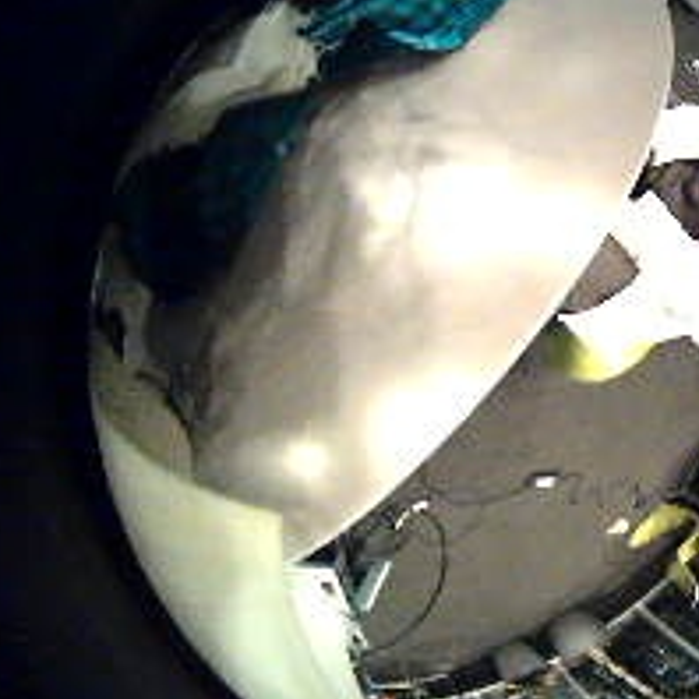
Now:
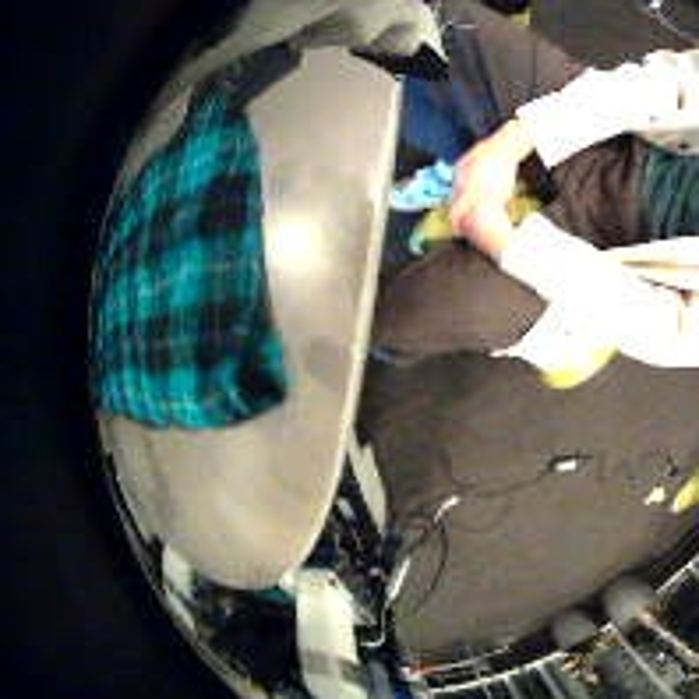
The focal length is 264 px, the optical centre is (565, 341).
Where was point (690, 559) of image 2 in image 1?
[643, 596]
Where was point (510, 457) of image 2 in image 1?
[490, 464]
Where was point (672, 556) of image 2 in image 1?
[622, 592]
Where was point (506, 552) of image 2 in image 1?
[464, 572]
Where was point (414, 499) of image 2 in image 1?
hidden
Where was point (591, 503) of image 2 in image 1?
[559, 526]
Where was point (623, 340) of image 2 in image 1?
[698, 321]
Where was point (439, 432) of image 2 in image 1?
hidden
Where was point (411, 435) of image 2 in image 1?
hidden
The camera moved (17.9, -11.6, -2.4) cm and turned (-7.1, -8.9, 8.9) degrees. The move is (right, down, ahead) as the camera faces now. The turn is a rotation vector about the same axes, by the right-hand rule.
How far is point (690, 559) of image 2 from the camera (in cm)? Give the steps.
In image 1: (643, 596)
Lens distortion: too large to triangulate
Depth ≈ 249.3 cm
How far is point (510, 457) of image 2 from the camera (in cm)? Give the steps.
In image 1: (490, 464)
Lens distortion: too large to triangulate
Depth ≈ 113.3 cm
